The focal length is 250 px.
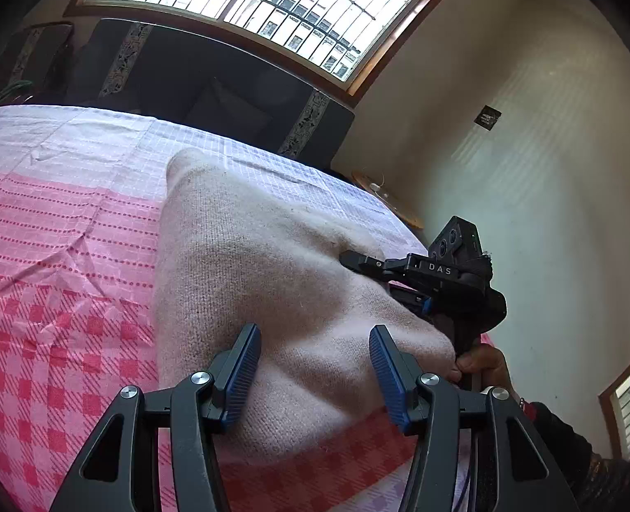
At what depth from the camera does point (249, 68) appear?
2.990ft

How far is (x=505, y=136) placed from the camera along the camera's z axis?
1220 mm

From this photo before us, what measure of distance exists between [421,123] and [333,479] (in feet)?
6.863

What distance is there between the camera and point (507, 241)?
1.201m

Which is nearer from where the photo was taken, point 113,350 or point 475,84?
point 113,350

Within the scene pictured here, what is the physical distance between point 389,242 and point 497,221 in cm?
123.3

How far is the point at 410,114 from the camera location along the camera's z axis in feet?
5.152

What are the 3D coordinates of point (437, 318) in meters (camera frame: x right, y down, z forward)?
(0.109, 0.055, 0.202)

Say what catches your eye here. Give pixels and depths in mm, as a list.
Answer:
- pale beige knitted woollen garment [251,248]: 139 mm

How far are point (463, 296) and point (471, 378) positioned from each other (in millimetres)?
75

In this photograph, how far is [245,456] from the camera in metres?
0.082

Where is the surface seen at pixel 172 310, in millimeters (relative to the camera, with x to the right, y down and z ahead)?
(-72, 27, 112)

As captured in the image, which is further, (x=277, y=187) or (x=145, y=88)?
(x=145, y=88)

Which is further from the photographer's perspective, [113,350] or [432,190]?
[432,190]

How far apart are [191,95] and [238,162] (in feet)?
2.708

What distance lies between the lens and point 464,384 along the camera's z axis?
173 mm

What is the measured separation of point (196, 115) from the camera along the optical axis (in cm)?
88.6

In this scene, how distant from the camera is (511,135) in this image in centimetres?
118.5
